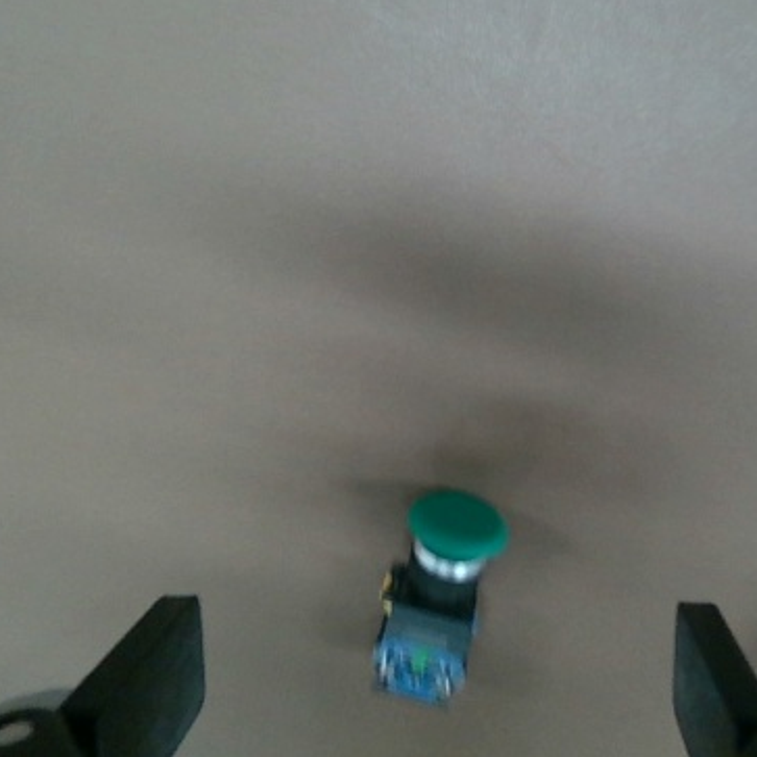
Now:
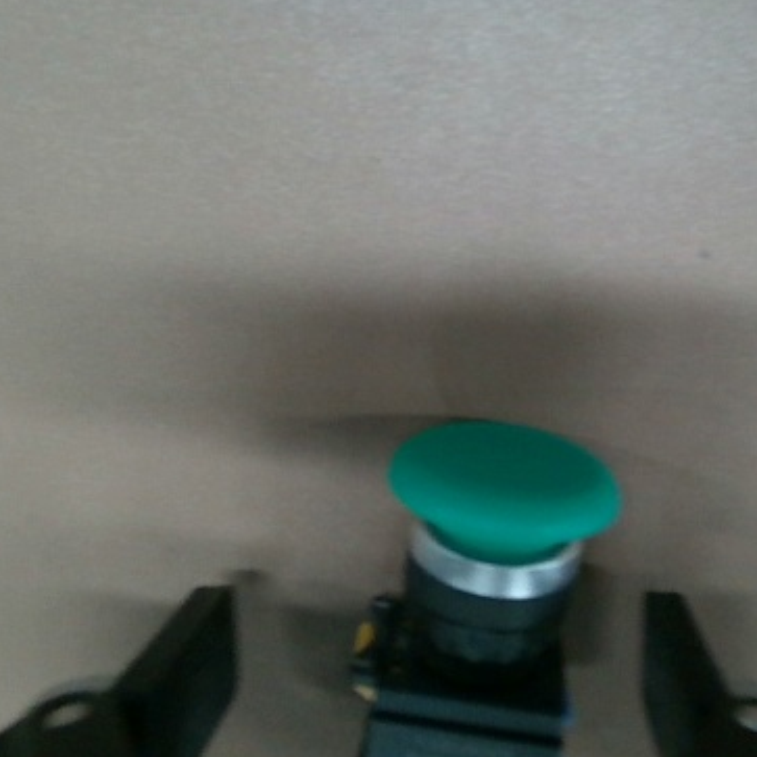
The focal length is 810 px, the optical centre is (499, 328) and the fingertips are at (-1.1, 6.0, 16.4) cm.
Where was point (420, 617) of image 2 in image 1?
[413, 578]
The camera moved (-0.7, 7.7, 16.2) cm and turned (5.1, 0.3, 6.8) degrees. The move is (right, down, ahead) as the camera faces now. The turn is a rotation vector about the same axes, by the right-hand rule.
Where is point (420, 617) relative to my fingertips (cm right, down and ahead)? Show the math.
Same point in image 1: (413, 578)
Lens distortion: too large to triangulate
Depth by eye ≈ 13.5 cm
Right of the camera = (x - centre x) × depth / focal length = (420 - 499) × 13.5 / 810 = -1.3 cm
Down from the camera = (y - centre y) × depth / focal length = (617 - 328) × 13.5 / 810 = 4.8 cm
Offset = (right, down, depth) - fingertips = (-1.3, 4.8, 13.5) - (-1.1, 6.0, 16.4) = (-0.2, -1.2, -2.9) cm
Between the fingers? maybe
